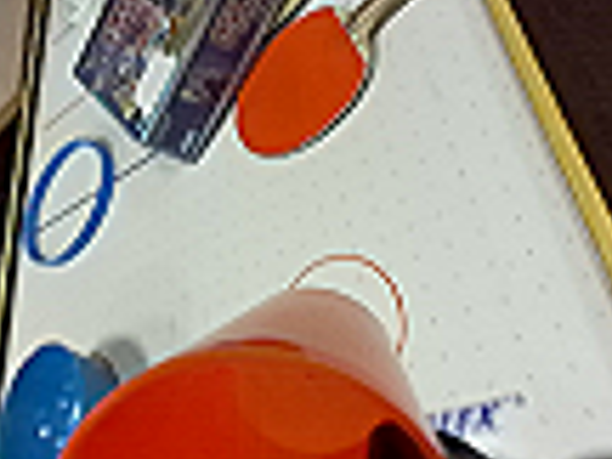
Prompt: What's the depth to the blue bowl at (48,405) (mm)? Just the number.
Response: 597

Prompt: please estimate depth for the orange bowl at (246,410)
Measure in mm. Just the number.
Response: 159

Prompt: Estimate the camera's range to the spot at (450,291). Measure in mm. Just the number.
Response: 361

